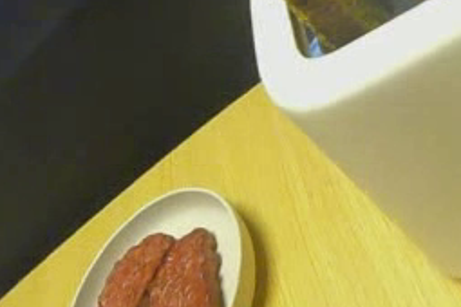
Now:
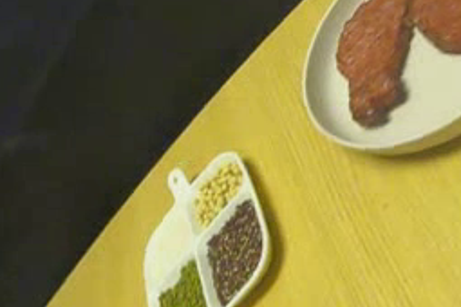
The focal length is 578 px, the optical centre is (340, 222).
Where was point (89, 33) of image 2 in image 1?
out of view
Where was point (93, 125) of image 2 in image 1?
out of view
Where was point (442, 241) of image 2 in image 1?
out of view
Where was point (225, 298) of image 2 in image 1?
out of view
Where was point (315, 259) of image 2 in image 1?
out of view
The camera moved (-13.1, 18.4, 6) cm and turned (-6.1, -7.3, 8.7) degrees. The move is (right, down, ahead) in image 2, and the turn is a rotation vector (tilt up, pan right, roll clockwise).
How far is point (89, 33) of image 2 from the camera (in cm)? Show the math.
In image 1: out of view, so can't triangulate
Estimated depth ≈ 52.3 cm
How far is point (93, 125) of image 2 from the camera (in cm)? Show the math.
In image 1: out of view, so can't triangulate
Estimated depth ≈ 59.9 cm
